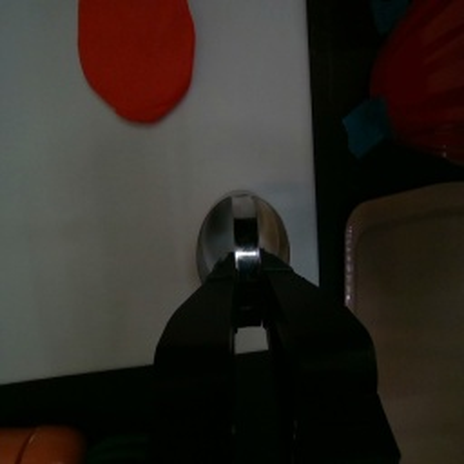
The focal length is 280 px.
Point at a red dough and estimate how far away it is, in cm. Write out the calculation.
Position in the image: (138, 55)
Opposite edges: (82, 61), (193, 61)
Size in the image = 193 − 82 = 111 px
True size ≈ 7.2 cm
Distance = focal length × true size ÷ size in the image = 280 × 7.2 ÷ 111 = 18.2 cm
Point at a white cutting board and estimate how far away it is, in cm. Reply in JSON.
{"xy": [102, 214], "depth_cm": 19.2}
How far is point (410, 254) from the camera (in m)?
0.197
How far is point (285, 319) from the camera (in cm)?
8.3
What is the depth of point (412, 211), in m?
0.193
